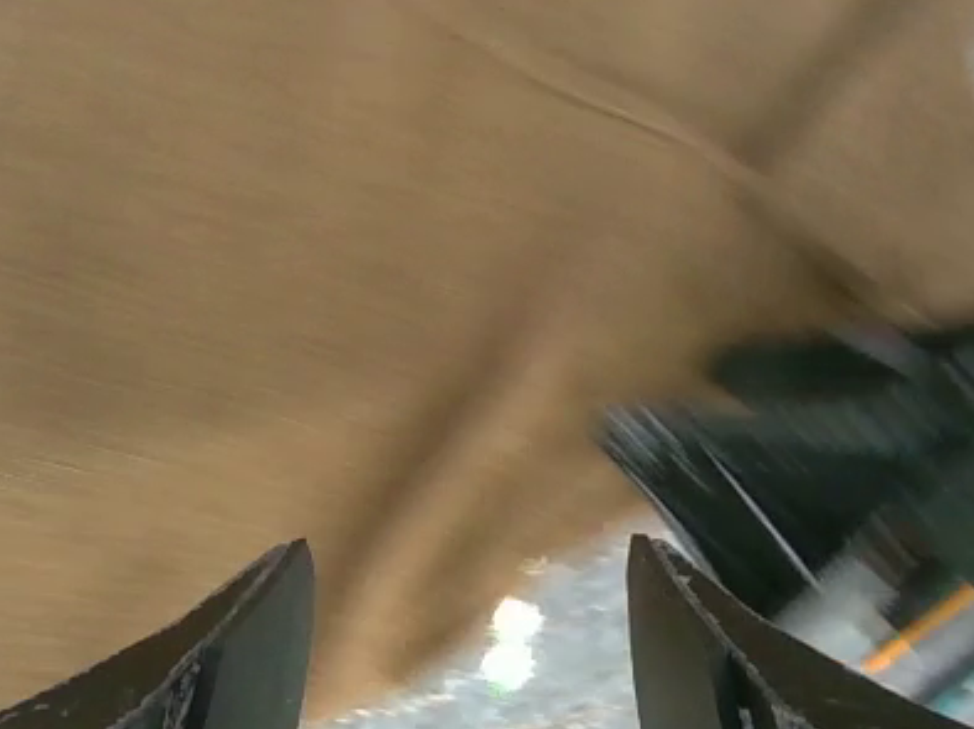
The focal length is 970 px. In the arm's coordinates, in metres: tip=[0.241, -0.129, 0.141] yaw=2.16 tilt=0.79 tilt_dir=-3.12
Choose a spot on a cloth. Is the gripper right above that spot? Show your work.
Cloth: pixel (194, 213)
Spot straight below the gripper: (238, 413)
Error right in the picture ≈ -0.008 m
Error up in the picture ≈ 0.053 m
Picture right, in the arm's axes = (cos(yaw), sin(yaw)) = (cos(2.16), sin(2.16)) = (-0.556, 0.831)
Picture up, in the arm's axes = (-sin(yaw), cos(yaw)) = (-0.831, -0.556)
Move = error right * picture right + error up * picture up = -0.008 * (-0.556, 0.831) + 0.053 * (-0.831, -0.556) = (-0.040, -0.036) m
New position = tip + move = (0.241, -0.129) + (-0.040, -0.036) = (0.201, -0.165) m
Length of the move = sqrt((-0.040)^2 + (-0.036)^2) = 0.054 m
Lined up (within 0.02 m)? 0.054 >= 0.02, so no
